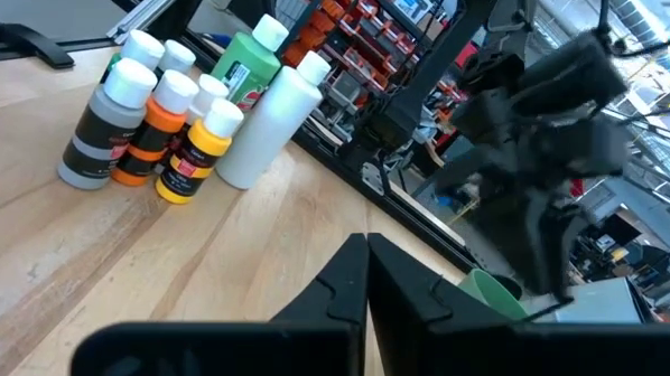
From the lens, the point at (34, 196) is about 23.6 cm away.
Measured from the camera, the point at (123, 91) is 23.3 cm away.
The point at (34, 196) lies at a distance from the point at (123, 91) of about 9.3 cm.
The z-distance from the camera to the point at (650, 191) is 421.4 cm.
